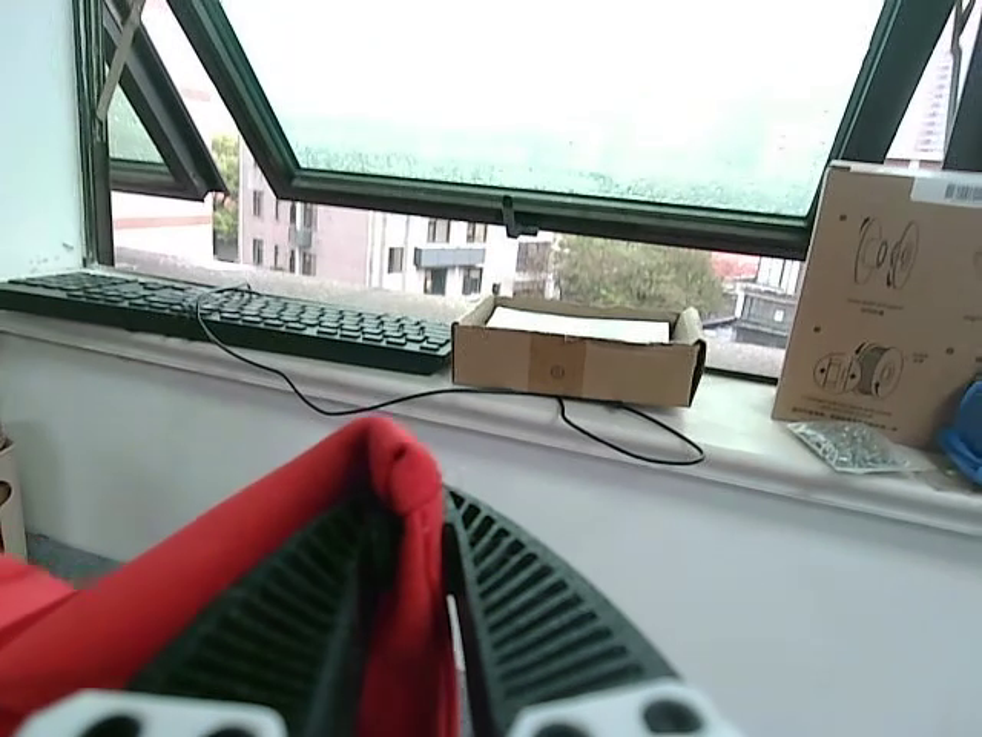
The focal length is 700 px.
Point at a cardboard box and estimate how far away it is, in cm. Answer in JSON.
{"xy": [884, 346], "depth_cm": 53.4}
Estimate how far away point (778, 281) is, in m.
0.767
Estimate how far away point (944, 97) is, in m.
0.606
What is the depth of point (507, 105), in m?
0.740
